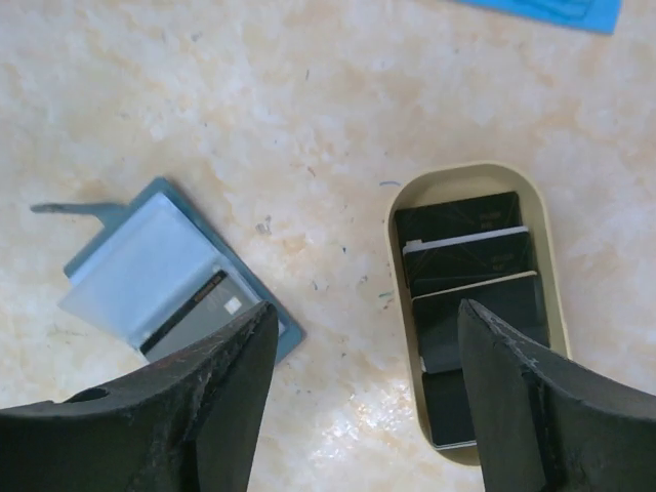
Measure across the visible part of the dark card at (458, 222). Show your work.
Real size ≈ 2.3 cm
Edges: (455, 201), (460, 235)
Size in pixels = sqrt((460 - 455)^2 + (235 - 201)^2) = 34 px
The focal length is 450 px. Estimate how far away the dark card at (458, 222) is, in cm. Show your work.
Depth = focal length * real size / size in pixels = 450 * 2.3 / 34 = 30.4 cm
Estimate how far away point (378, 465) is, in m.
0.32
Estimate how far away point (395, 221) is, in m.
0.29
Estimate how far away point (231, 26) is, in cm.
33.2
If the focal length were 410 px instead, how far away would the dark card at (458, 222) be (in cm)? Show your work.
Depth = focal length * real size / size in pixels = 410 * 2.3 / 34 = 27.7 cm
